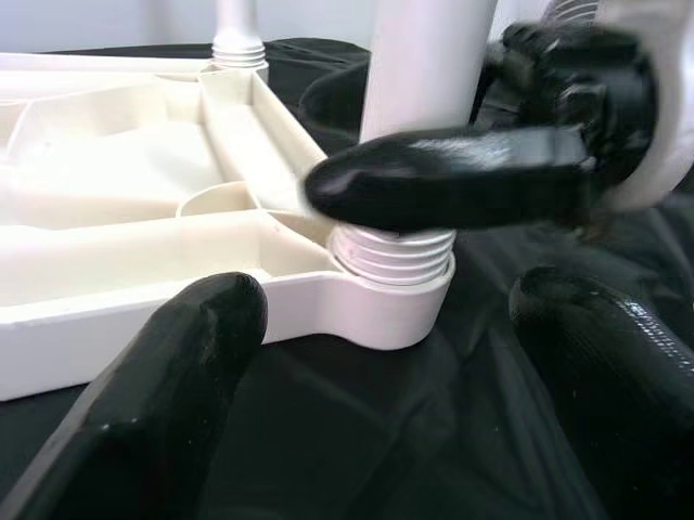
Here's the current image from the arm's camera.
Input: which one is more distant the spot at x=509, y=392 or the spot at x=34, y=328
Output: The spot at x=509, y=392
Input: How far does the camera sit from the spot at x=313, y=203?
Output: 4.8 inches
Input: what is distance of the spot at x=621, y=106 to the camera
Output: 4.3 inches
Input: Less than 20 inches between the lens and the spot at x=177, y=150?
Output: Yes
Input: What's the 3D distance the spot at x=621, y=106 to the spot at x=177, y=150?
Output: 10.5 inches
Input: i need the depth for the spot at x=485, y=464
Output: 6.1 inches
